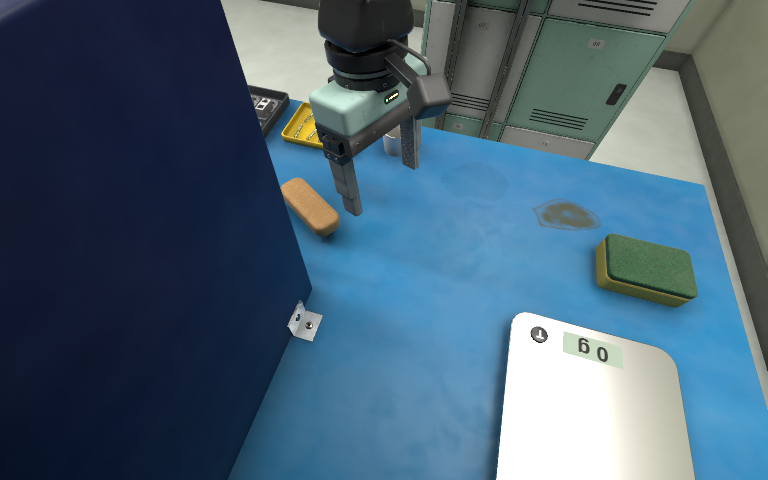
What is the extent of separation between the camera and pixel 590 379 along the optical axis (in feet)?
1.17

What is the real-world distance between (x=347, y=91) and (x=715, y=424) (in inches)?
18.69

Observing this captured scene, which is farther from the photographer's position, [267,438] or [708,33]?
[708,33]

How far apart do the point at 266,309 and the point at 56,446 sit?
16.9cm

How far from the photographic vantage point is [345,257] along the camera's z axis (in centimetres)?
45.0

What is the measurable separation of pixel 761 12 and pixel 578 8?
1.61 meters

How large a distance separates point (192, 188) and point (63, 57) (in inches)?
3.02

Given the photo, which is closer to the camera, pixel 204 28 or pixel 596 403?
pixel 204 28

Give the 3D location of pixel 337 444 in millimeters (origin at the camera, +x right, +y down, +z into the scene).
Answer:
(-44, 192, 337)

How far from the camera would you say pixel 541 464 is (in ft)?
1.04

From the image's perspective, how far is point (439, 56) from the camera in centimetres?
96.1

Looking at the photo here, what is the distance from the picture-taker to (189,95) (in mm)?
164

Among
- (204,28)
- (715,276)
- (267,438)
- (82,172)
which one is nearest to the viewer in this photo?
(82,172)

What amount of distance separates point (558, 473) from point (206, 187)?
1.181 feet

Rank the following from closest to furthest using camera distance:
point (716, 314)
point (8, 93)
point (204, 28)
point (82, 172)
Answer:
point (8, 93) < point (82, 172) < point (204, 28) < point (716, 314)

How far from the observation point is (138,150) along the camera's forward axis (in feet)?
0.48

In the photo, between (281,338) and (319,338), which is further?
(319,338)

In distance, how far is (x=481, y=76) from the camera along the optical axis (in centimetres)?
97.2

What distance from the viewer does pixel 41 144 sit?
111 millimetres

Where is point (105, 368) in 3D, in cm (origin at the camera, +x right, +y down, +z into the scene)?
(-12.1, 5.6, 15.6)

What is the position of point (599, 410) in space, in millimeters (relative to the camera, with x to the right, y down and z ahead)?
(205, 163, 342)

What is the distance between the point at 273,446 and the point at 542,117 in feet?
3.38

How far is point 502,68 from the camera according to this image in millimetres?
909
